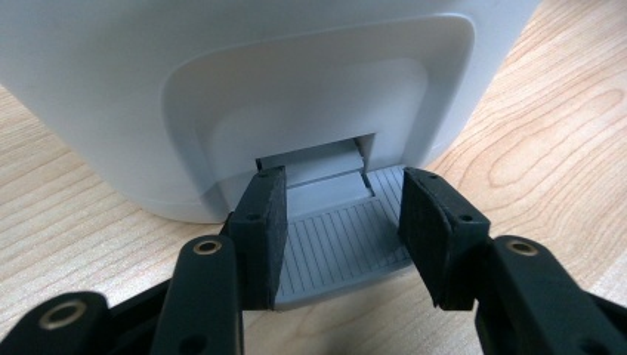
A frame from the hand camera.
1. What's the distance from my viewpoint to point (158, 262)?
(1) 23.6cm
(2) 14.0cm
2
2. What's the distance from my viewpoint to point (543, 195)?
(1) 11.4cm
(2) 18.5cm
2
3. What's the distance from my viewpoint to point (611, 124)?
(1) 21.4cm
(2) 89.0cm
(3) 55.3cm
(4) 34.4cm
1
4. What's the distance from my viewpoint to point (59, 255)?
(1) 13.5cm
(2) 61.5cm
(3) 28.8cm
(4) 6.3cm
1
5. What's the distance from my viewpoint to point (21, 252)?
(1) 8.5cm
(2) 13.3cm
2
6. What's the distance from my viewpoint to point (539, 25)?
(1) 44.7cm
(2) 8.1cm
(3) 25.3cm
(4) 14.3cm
3
